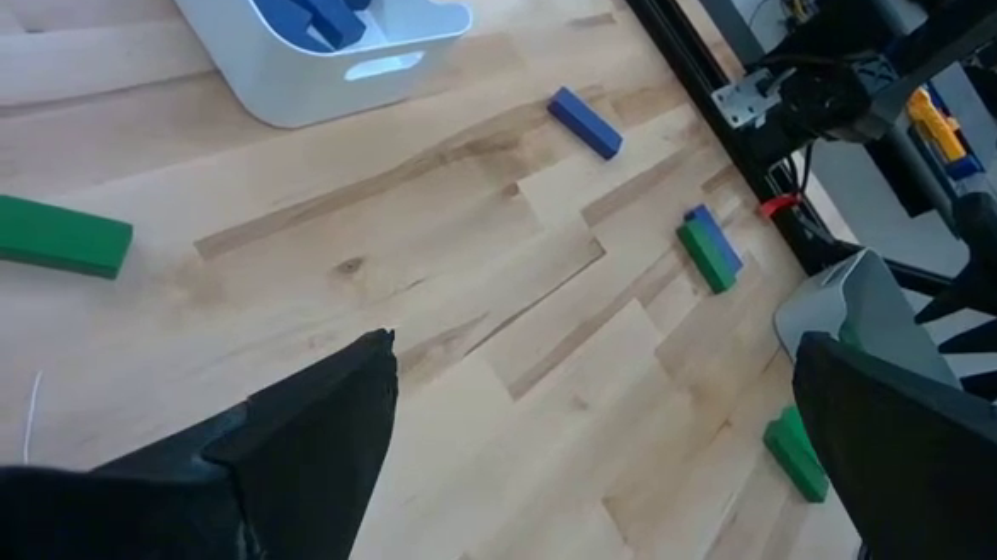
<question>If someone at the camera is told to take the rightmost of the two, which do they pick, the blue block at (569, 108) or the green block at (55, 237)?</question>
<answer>the blue block</answer>
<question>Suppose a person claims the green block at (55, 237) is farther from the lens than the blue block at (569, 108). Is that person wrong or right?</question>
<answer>wrong</answer>
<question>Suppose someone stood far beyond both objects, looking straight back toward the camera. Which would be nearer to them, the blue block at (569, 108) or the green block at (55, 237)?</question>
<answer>the blue block</answer>
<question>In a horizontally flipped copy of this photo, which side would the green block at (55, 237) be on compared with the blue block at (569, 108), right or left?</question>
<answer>right</answer>
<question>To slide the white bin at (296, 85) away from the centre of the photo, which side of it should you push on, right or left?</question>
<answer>right</answer>
